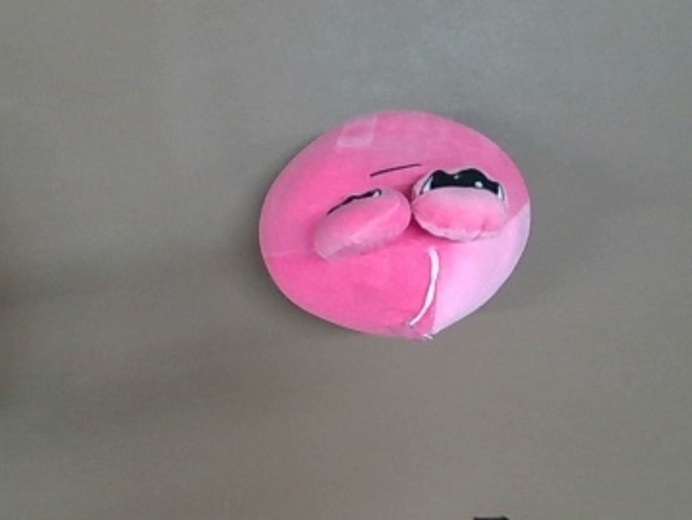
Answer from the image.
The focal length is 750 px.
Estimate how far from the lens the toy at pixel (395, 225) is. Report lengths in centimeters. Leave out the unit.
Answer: 43.0
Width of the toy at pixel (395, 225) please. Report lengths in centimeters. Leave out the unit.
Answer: 17.6
